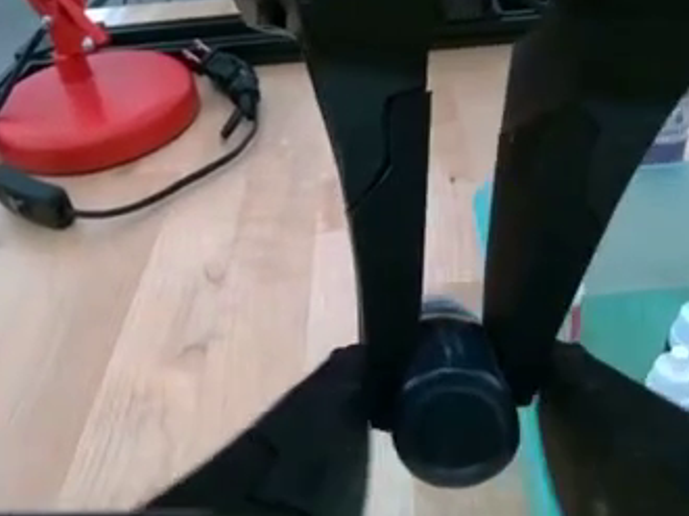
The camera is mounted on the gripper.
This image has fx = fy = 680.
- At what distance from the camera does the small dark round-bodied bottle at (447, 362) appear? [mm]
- roughly 99 mm
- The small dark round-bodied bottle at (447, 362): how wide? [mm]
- roughly 17 mm
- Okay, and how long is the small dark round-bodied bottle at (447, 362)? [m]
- roughly 0.03 m
